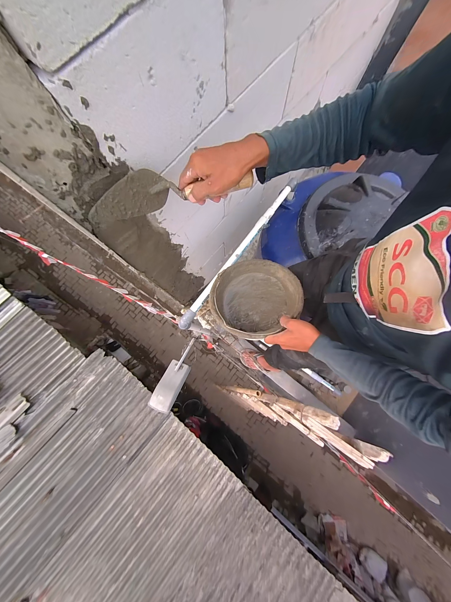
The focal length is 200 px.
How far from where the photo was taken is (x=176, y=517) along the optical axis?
1.756 meters

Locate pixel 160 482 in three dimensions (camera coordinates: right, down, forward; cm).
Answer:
(-59.2, 165.2, 182.9)

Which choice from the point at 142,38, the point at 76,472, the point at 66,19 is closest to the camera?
the point at 66,19

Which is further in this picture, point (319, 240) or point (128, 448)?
point (128, 448)

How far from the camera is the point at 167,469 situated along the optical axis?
1874 millimetres

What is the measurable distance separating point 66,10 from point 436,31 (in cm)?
133.0

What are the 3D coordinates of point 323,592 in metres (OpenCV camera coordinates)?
(0.766, 2.267, 1.567)

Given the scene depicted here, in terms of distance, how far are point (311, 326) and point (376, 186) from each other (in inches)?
25.52

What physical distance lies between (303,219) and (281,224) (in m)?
0.099

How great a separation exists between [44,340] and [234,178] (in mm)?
2741

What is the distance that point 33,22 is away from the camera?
7.84 inches

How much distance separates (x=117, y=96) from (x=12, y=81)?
11.7cm

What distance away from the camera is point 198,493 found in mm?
1775

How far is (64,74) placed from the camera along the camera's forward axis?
0.238m

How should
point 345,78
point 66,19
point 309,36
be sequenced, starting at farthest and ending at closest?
point 345,78, point 309,36, point 66,19

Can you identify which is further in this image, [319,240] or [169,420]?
[169,420]

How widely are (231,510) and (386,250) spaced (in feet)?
7.833

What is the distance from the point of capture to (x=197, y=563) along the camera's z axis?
166.4 centimetres

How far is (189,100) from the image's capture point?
1.252 ft

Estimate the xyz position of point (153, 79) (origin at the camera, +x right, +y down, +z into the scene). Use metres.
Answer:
(-0.112, -0.345, 0.313)

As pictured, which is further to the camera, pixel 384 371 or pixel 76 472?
pixel 76 472

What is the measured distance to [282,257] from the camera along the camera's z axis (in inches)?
31.36

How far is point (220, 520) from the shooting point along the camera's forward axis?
1.695 meters
